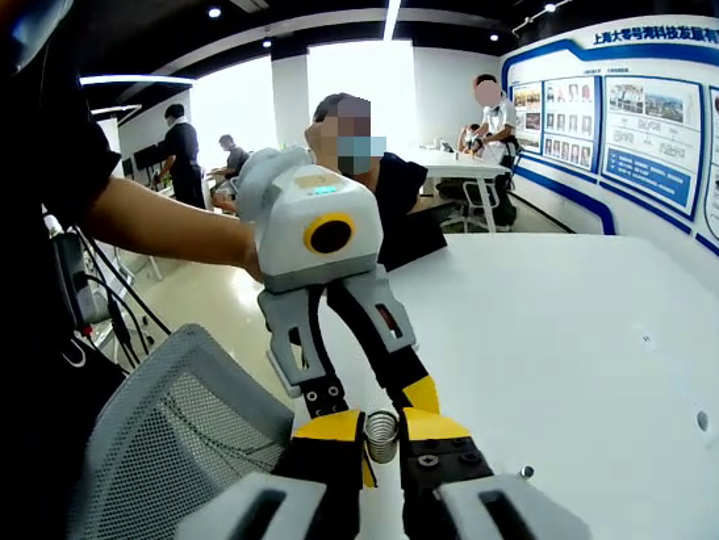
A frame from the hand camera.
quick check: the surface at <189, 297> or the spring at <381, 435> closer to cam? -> The spring at <381, 435>.
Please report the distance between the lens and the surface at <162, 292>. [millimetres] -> 2189 mm.
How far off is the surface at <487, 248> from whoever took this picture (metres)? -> 0.632 m.
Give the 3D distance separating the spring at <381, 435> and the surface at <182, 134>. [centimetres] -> 293.2 cm.
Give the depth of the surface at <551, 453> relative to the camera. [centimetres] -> 19.6 cm.
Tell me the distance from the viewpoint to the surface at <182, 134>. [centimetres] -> 203.1 cm.
